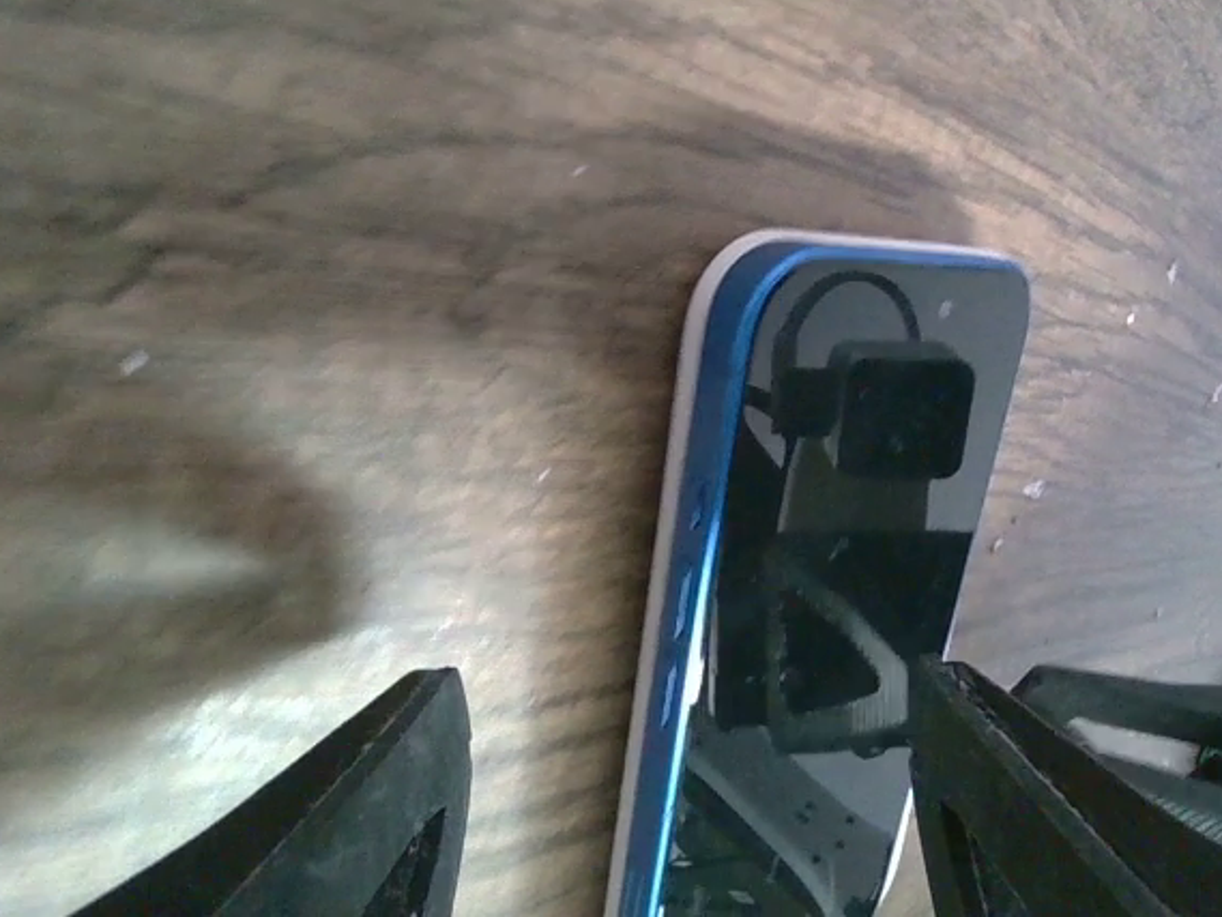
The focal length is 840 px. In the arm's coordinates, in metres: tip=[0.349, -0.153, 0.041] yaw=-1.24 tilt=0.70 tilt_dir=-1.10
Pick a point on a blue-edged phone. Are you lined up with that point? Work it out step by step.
Blue-edged phone: at (845, 379)
Where the gripper would land if it went straight down: (538, 593)
Error right in the picture ~ 0.041 m
Error up in the picture ~ 0.027 m
Picture right, in the arm's axes = (cos(yaw), sin(yaw)) = (cos(-1.24), sin(-1.24)) = (0.325, -0.946)
Picture up, in the arm's axes = (-sin(yaw), cos(yaw)) = (0.946, 0.325)
Move = error right * picture right + error up * picture up = 0.041 * (0.325, -0.946) + 0.027 * (0.946, 0.325) = (0.039, -0.030) m
New position = tip + move = (0.349, -0.153) + (0.039, -0.030) = (0.388, -0.183) m
Distance to move = sqrt(0.039**2 + (-0.030)**2) = 0.049 m
Lined up (within 0.02 m)? 0.049 >= 0.02, so no
